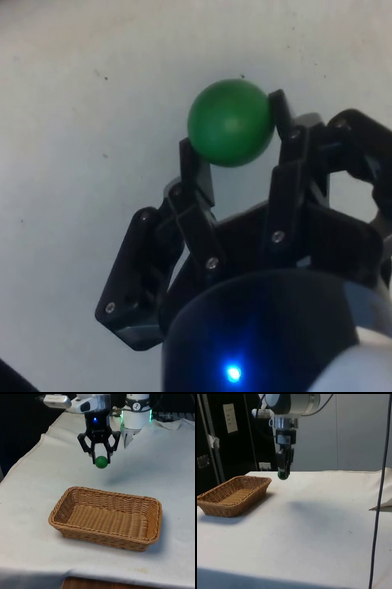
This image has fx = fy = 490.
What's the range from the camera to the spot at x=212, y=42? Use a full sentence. The spot at x=212, y=42 appears at a camera distance of 33.3 centimeters.
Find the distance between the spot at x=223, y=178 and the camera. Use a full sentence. The distance from the camera to the spot at x=223, y=178 is 40.0 centimeters.
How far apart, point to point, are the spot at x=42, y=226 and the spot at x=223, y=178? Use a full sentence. The distance of the spot at x=42, y=226 from the spot at x=223, y=178 is about 17.8 centimeters.
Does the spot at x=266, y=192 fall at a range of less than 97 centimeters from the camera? Yes.
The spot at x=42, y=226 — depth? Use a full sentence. The range from the camera to the spot at x=42, y=226 is 45.4 centimeters.
